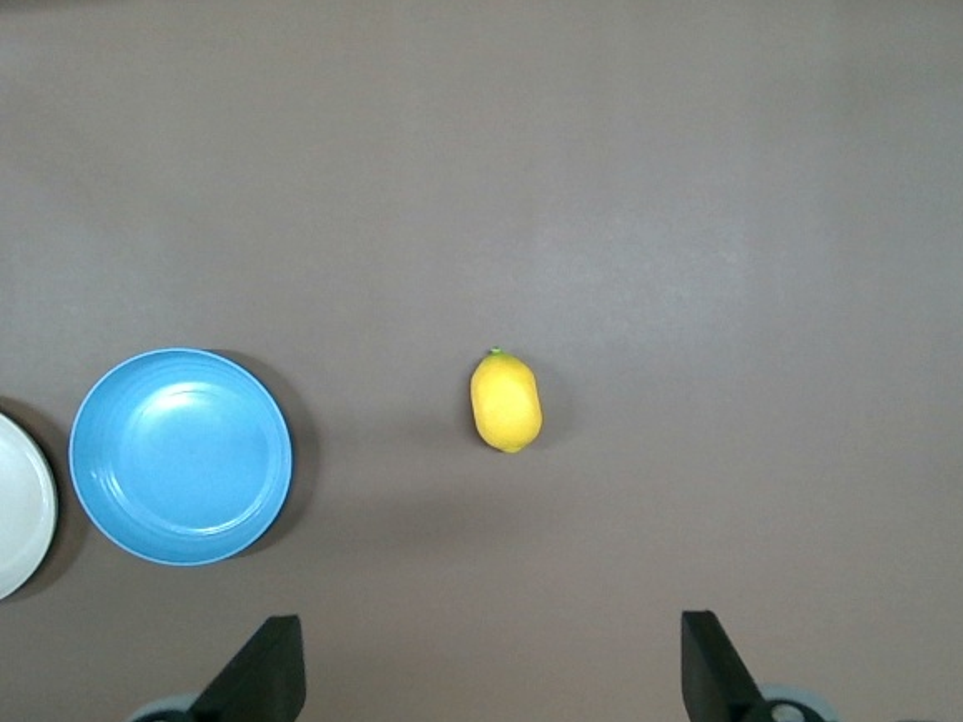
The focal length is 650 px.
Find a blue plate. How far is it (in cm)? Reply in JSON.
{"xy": [178, 435], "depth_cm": 58.9}
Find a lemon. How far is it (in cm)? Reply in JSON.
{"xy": [504, 396], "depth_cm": 53.9}
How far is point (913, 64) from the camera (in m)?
0.591
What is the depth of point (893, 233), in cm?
60.0
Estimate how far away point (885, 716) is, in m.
0.627
